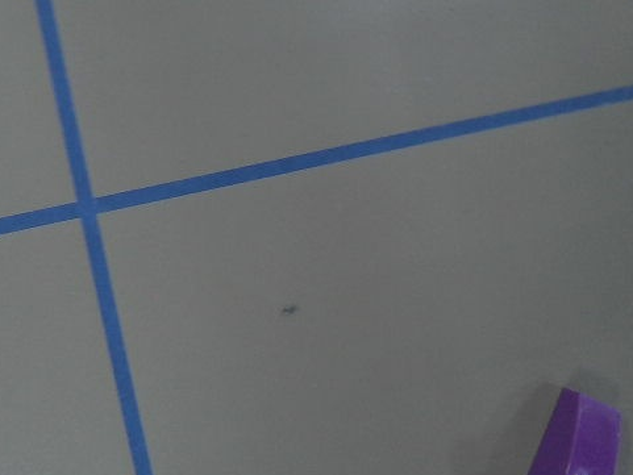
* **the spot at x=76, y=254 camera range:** 0.368m
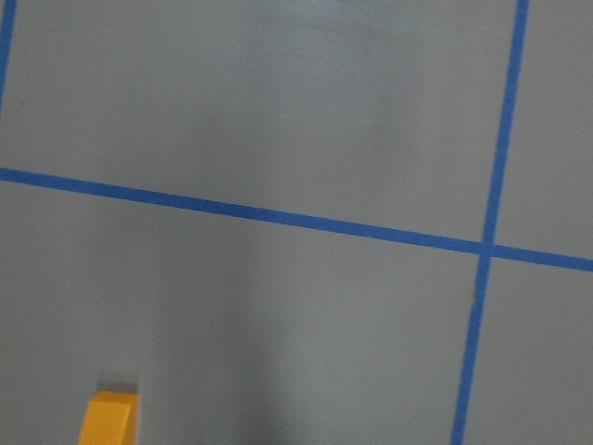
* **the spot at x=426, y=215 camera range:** 0.344m
